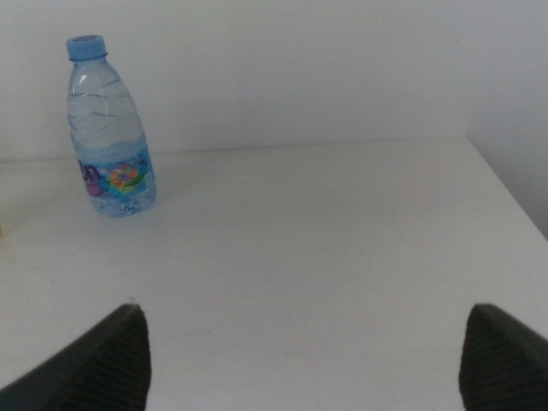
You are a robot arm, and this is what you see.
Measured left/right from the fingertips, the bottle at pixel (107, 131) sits 16.4 centimetres left.
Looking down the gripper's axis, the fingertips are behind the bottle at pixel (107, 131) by 36.8 centimetres.
